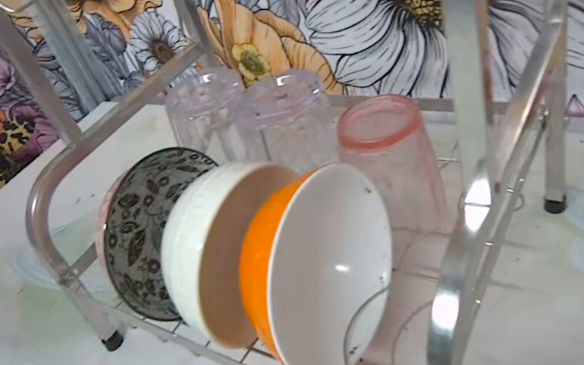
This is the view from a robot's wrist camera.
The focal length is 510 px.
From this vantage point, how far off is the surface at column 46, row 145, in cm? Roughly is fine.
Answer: 87 cm
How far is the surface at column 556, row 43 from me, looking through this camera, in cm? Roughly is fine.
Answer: 30 cm
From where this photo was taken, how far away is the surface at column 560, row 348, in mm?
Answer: 323 mm
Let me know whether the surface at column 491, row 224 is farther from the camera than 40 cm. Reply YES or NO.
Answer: NO
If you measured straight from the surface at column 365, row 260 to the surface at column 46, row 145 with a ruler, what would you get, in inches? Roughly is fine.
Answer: 28 in
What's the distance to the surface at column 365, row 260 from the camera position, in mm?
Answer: 323 mm
